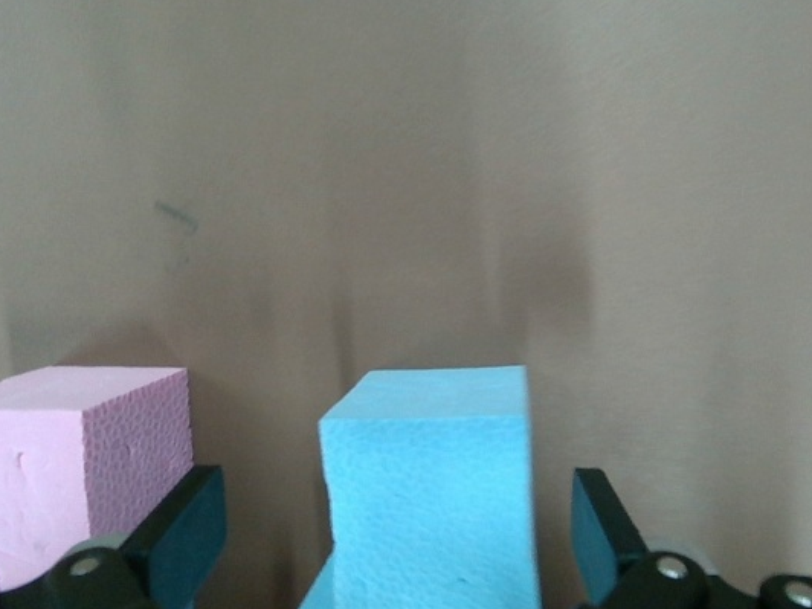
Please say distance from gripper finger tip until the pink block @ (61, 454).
roughly 0.11 m
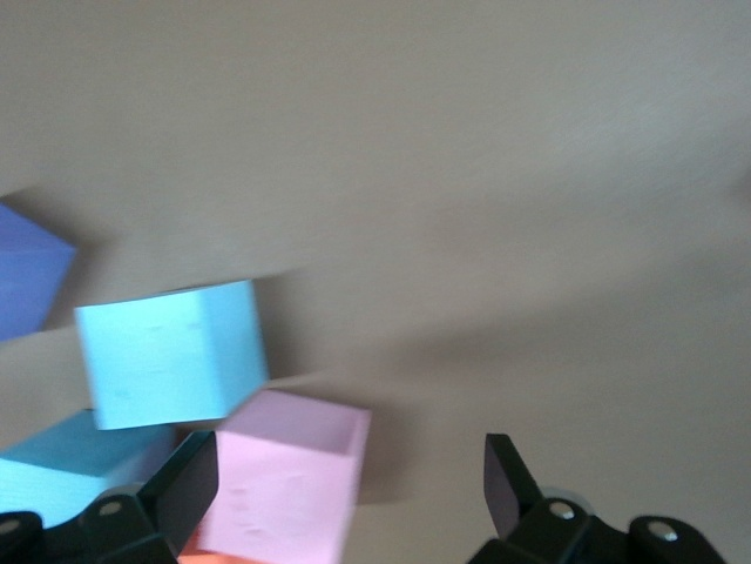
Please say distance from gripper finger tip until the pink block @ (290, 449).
roughly 0.05 m
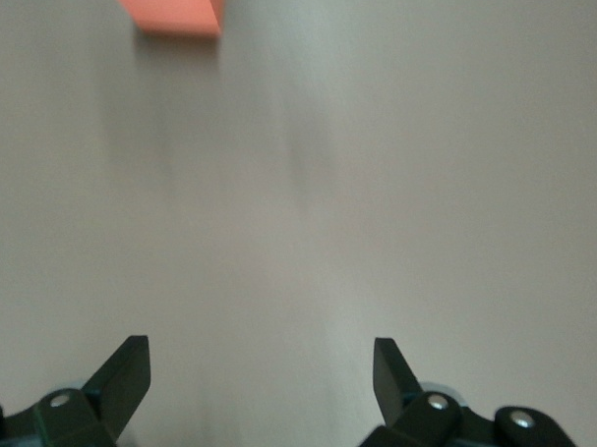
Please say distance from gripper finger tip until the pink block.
roughly 0.23 m
